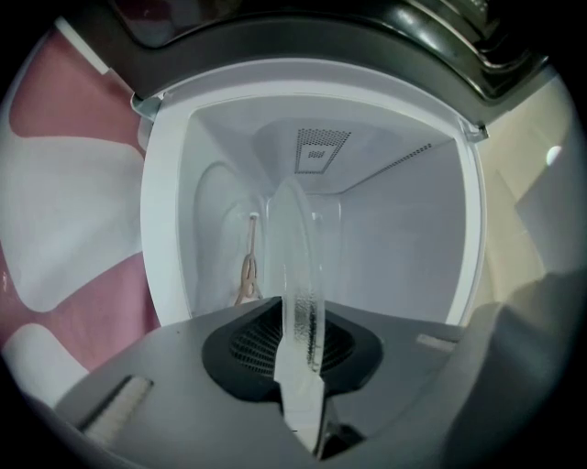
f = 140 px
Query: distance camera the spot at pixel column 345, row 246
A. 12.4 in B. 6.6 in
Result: A
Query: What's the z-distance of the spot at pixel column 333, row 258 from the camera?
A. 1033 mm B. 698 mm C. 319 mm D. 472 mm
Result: C
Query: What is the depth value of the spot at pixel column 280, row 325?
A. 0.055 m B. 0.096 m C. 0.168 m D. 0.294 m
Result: B
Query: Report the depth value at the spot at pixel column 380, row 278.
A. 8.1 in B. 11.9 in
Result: A
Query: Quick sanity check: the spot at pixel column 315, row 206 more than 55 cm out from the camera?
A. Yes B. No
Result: B
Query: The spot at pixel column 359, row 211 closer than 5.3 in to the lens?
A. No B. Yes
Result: A
